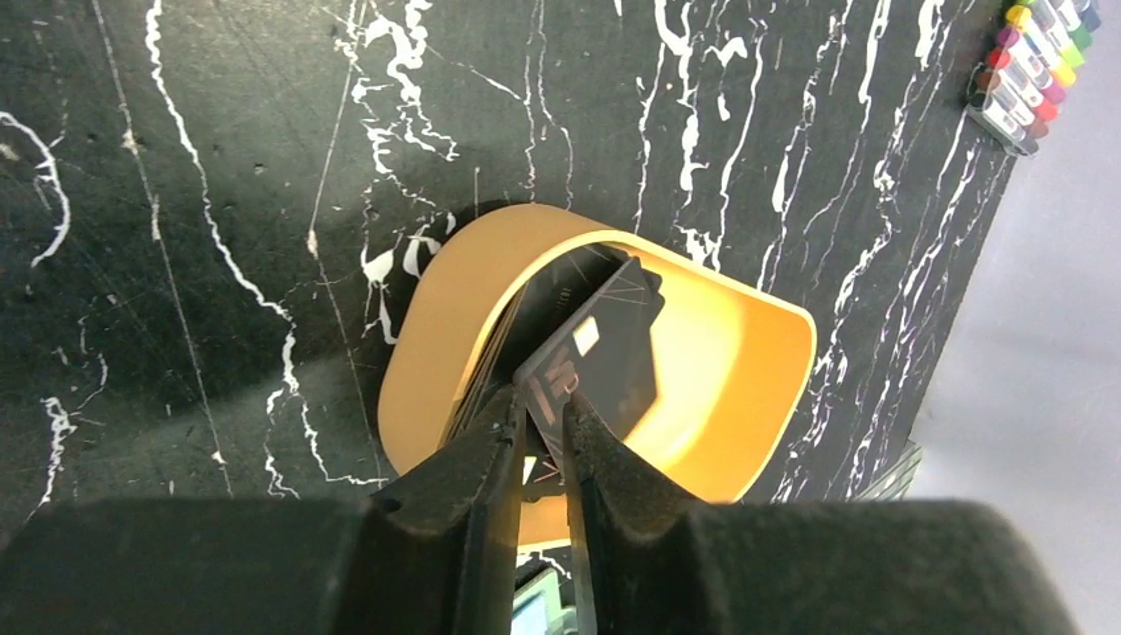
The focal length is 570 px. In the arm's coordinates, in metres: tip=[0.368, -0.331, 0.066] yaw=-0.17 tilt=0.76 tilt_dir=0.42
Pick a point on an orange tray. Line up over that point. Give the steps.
Orange tray: pixel (734, 338)
Spot straight below the gripper: (500, 361)
Gap right in the picture ≈ 0.141 m
Gap up in the picture ≈ -0.047 m, ignoring height (the point only appears above the landing spot because of the viewpoint)
Picture right, in the arm's axes = (cos(yaw), sin(yaw)) = (cos(-0.17), sin(-0.17)) = (0.986, -0.169)
Picture up, in the arm's axes = (-sin(yaw), cos(yaw)) = (0.169, 0.986)
Move = gap right * picture right + gap up * picture up = 0.141 * (0.986, -0.169) + (-0.047) * (0.169, 0.986) = (0.131, -0.070) m
Goal = tip + move = (0.368, -0.331) + (0.131, -0.070) = (0.499, -0.401) m
Distance to move = sqrt(0.131^2 + (-0.070)^2) = 0.149 m
Lined up before the move (within 0.02 m)? 0.149 >= 0.02, so no
